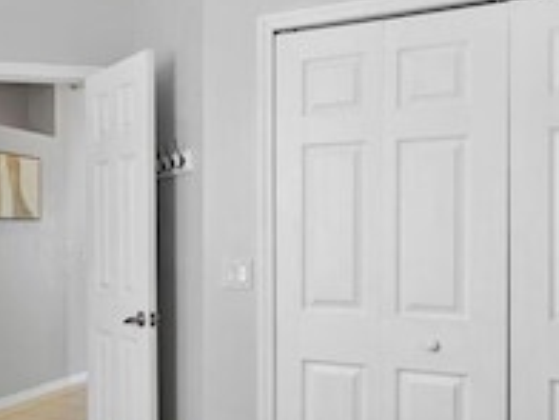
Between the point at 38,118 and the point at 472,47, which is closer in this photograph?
the point at 472,47

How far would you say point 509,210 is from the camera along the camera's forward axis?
2851mm

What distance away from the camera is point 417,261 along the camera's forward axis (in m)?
2.94

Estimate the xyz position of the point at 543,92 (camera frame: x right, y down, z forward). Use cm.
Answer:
(76, -35, 282)

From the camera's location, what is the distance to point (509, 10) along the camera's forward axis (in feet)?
9.40

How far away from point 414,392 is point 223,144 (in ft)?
3.67

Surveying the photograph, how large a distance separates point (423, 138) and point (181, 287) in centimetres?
125

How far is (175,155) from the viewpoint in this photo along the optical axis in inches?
142

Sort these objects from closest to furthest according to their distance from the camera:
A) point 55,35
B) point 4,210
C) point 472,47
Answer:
1. point 472,47
2. point 55,35
3. point 4,210

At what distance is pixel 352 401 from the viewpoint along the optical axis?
9.85 feet

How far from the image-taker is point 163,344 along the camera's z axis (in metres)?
3.68

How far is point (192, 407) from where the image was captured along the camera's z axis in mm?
3488

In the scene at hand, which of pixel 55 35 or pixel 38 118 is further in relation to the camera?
pixel 38 118

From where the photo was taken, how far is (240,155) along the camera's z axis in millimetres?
3202

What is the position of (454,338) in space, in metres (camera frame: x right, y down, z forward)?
(0.54, 0.42, 2.89)

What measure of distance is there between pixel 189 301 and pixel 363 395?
3.01ft

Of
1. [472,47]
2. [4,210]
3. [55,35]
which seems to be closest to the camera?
[472,47]

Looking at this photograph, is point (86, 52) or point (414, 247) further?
point (86, 52)

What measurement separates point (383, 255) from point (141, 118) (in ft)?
3.65

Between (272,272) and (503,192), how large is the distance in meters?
0.80

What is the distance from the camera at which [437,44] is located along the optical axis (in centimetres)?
293

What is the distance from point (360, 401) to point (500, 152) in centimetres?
93

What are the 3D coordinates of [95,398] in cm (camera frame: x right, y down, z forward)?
(-83, 85, 366)
